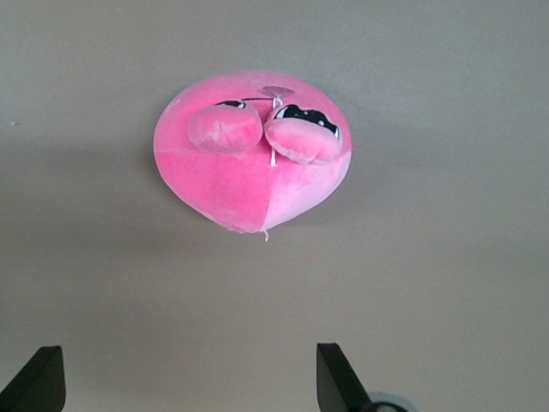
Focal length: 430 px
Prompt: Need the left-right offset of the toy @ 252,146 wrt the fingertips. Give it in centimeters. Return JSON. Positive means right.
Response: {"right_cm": 3.6}

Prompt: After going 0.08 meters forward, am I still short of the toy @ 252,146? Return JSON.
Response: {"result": true}

